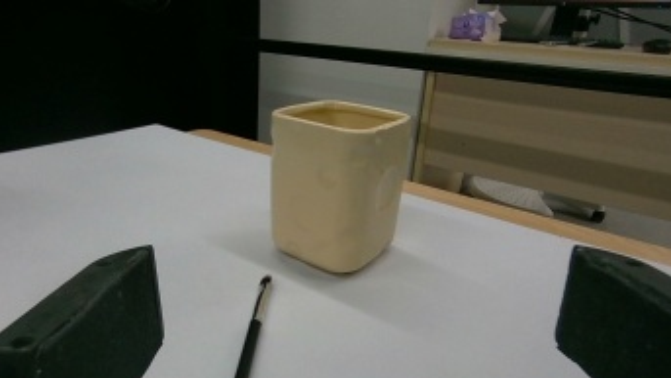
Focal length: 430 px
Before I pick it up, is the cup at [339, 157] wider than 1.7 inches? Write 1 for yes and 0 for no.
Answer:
1
